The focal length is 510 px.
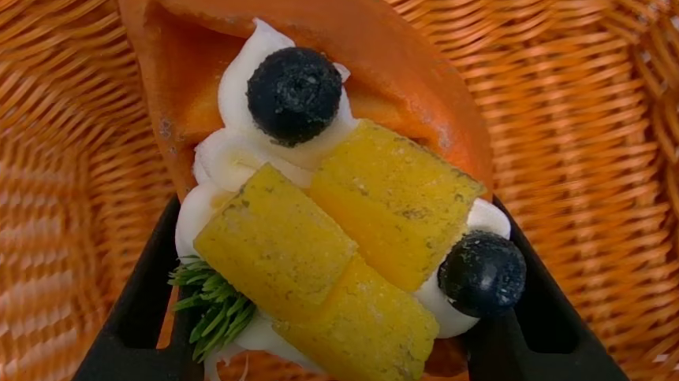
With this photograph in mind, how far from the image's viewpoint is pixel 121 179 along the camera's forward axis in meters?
0.220

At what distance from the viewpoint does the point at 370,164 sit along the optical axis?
0.262 ft

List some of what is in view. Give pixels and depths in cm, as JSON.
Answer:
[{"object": "fruity waffle", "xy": [317, 226], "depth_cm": 7.6}]

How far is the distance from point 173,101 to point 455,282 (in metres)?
0.057

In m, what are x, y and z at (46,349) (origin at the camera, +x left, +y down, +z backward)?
(0.115, 0.063, -0.187)

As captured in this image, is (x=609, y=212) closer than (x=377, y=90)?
No

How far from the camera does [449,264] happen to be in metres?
0.083

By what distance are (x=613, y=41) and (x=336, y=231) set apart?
175 millimetres

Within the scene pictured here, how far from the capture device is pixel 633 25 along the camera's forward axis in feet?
0.650

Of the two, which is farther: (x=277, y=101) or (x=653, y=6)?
(x=653, y=6)

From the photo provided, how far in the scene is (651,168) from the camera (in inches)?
7.84

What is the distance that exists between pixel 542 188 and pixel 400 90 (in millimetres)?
134

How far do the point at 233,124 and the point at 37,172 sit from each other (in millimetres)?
160

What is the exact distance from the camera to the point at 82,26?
0.167m

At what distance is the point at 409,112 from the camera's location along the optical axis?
0.292 ft

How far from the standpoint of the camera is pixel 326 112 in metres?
0.075

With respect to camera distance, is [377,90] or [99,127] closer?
[377,90]

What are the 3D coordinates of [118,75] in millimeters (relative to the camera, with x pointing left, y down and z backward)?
(87, -45, -195)
